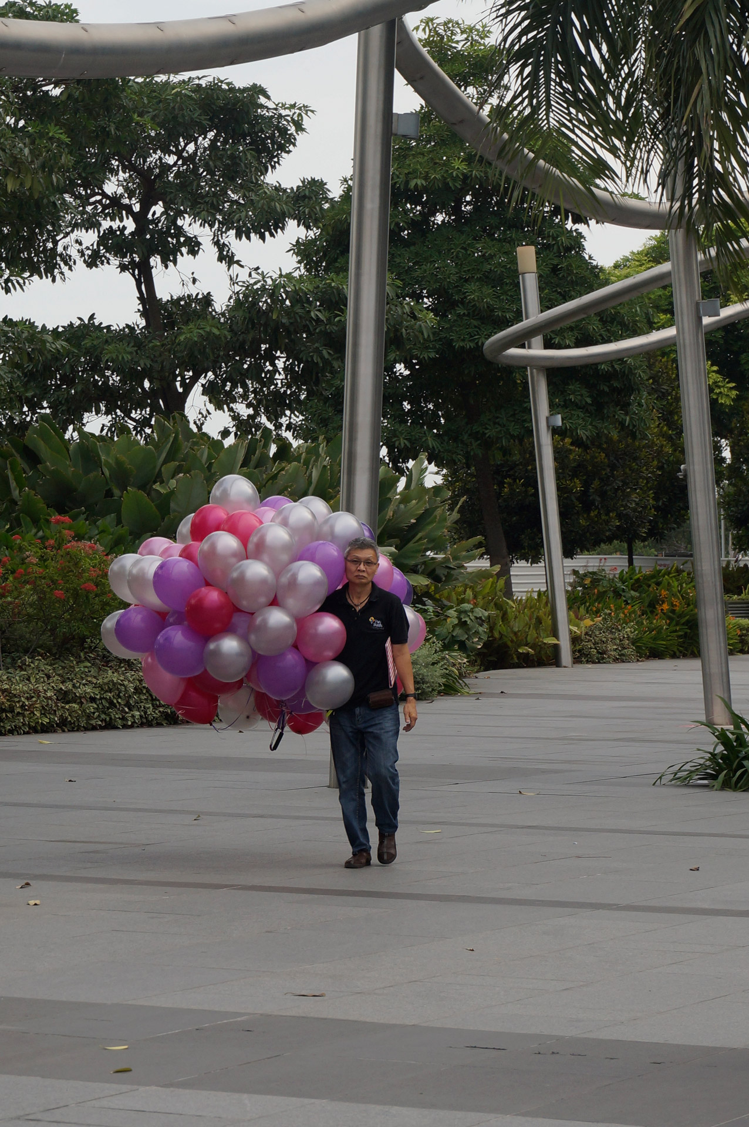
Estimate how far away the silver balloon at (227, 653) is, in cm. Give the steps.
Edge pixels: (227, 631), (227, 682)
Physical size ≈ 25.3 cm
Size in pixels = 682 - 631 = 51 px
Focal length ≈ 3100 px
Distance from the camera = focal length * physical size / size in pixels = 3100 * 25.3 / 51 = 1537.8 cm
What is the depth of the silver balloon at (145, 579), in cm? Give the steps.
Edge pixels: (149, 555), (156, 611)
Physical size ≈ 29.8 cm
Size in pixels = sqrt((156 - 149)^2 + (611 - 555)^2) = 56 px
Distance from the camera = focal length * physical size / size in pixels = 3100 * 29.8 / 56 = 1649.6 cm
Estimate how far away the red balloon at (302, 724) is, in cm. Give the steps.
Edge pixels: (286, 723), (324, 719)
Physical size ≈ 20.4 cm
Size in pixels = sqrt((324 - 286)^2 + (723 - 719)^2) = 38 px
Distance from the camera = focal length * physical size / size in pixels = 3100 * 20.4 / 38 = 1664.2 cm
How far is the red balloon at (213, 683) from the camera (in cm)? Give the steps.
Edge pixels: (191, 677), (240, 689)
Physical size ≈ 26.1 cm
Size in pixels = sqrt((240 - 191)^2 + (689 - 677)^2) = 50 px
Distance from the camera = focal length * physical size / size in pixels = 3100 * 26.1 / 50 = 1618.2 cm
